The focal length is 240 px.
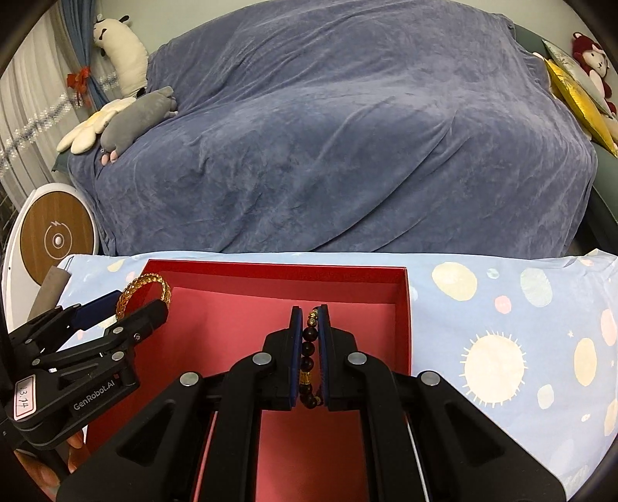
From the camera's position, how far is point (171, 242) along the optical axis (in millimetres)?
839

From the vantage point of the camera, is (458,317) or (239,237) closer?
(458,317)

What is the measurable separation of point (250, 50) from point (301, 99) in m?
0.465

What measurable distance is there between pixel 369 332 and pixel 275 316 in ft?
0.259

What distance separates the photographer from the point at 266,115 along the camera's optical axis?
56.3 centimetres

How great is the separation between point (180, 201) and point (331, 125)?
551 millimetres

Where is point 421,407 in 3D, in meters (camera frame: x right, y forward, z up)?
(0.032, 0.051, -0.045)

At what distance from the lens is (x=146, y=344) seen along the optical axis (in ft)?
0.626

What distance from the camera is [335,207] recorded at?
0.619 meters

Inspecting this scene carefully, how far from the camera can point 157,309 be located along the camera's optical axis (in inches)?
5.23

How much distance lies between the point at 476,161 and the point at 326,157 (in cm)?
39.4

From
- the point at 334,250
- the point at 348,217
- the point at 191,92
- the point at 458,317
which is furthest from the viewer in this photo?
the point at 191,92

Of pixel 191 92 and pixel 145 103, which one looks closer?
pixel 145 103

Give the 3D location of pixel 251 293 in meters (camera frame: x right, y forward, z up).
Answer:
(-0.052, 0.208, -0.038)

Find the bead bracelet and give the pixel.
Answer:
(309,355)

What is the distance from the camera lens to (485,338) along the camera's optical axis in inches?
5.79

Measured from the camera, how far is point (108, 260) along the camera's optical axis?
292 millimetres

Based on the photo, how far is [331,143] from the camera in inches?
20.93
